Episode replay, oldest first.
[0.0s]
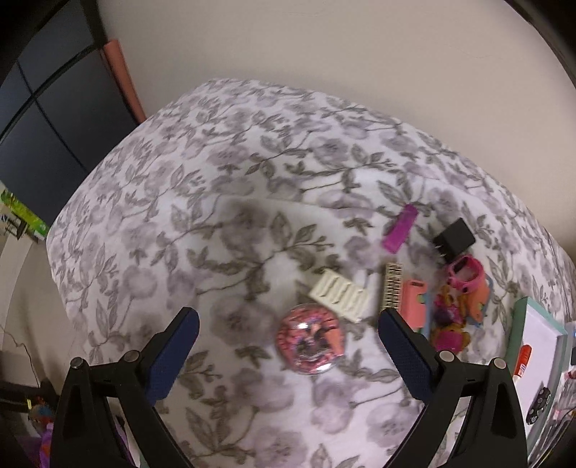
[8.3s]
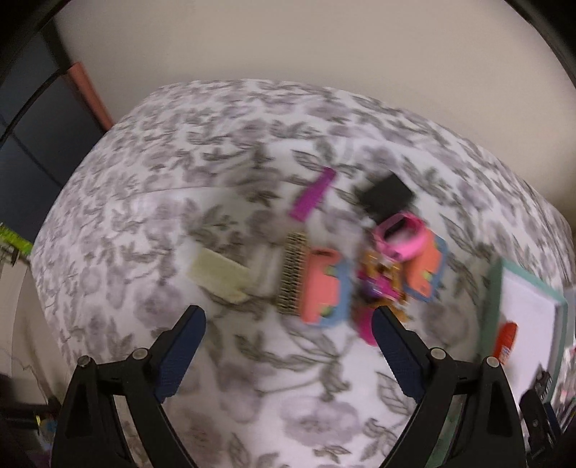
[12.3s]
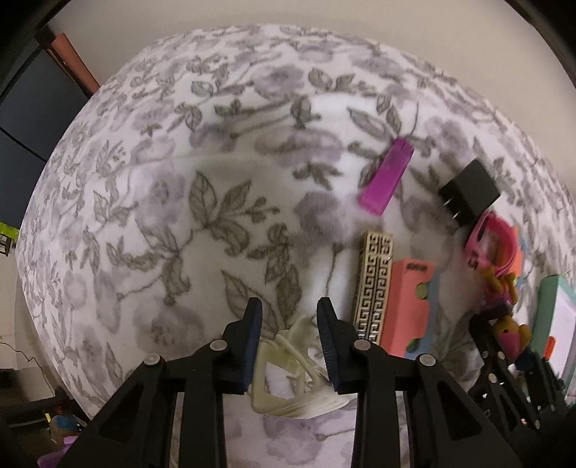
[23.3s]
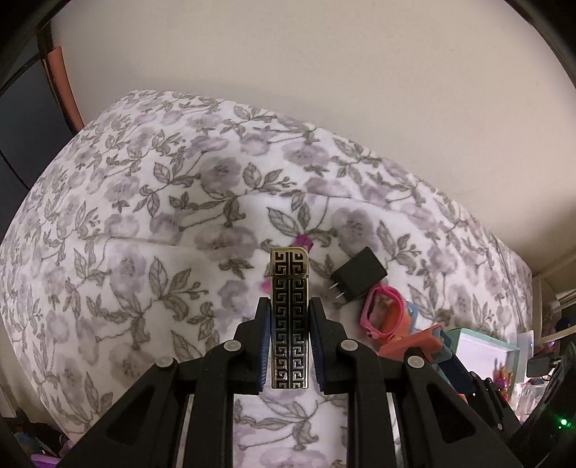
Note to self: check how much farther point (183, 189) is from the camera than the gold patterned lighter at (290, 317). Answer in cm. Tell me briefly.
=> Approximately 17.4 cm.
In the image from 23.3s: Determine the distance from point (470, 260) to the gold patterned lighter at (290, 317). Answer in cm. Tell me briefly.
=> Approximately 37.4 cm.
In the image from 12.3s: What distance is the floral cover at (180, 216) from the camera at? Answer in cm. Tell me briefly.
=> Looks like 17.2 cm.
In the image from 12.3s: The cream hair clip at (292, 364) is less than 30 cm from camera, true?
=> Yes.
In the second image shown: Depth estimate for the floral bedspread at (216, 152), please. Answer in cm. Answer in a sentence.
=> That's 30.3 cm.
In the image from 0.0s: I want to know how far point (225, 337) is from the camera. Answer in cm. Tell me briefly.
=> 21.8 cm or so.
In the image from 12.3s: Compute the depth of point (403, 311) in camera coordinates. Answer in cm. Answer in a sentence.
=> The depth is 12.4 cm.
